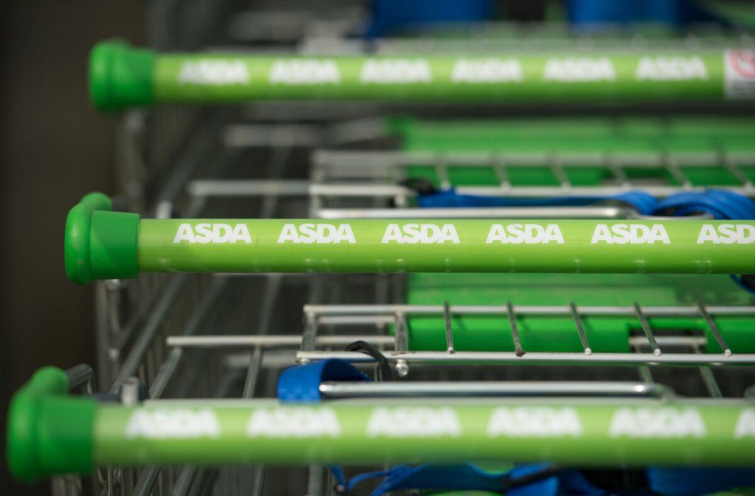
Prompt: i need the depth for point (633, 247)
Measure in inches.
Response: approx. 31.8 in

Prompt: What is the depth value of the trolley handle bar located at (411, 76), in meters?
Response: approx. 1.024 m

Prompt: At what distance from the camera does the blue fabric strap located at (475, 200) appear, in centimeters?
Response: approx. 96.5 cm

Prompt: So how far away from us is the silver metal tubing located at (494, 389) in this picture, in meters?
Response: approx. 0.769 m

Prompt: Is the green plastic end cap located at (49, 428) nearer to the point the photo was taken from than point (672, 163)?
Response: yes

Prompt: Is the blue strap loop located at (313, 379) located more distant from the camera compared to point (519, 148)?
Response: no

